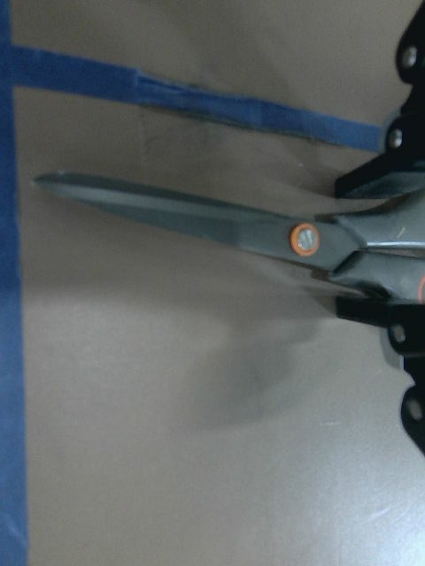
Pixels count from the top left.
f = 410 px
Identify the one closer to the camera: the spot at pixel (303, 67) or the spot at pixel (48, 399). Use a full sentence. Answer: In the depth comparison of the spot at pixel (303, 67) and the spot at pixel (48, 399), the closer one is the spot at pixel (48, 399).
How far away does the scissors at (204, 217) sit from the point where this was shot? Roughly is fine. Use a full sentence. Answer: By my estimate, the scissors at (204, 217) are 123 millimetres from the camera.
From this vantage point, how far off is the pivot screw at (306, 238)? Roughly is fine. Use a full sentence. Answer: The depth of the pivot screw at (306, 238) is 135 millimetres.
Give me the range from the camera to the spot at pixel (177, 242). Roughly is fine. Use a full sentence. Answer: The camera's distance to the spot at pixel (177, 242) comes out to 123 millimetres.
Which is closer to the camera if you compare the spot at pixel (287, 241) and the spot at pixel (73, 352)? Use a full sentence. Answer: Of the spot at pixel (287, 241) and the spot at pixel (73, 352), the camera is closer to the spot at pixel (73, 352).
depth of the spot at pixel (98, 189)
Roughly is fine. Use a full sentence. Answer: The camera depth at the spot at pixel (98, 189) is 112 millimetres.
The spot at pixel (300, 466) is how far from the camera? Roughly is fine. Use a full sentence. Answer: The depth of the spot at pixel (300, 466) is 146 millimetres.
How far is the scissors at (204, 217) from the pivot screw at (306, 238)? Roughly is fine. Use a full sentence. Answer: The distance of the scissors at (204, 217) from the pivot screw at (306, 238) is about 36 millimetres.
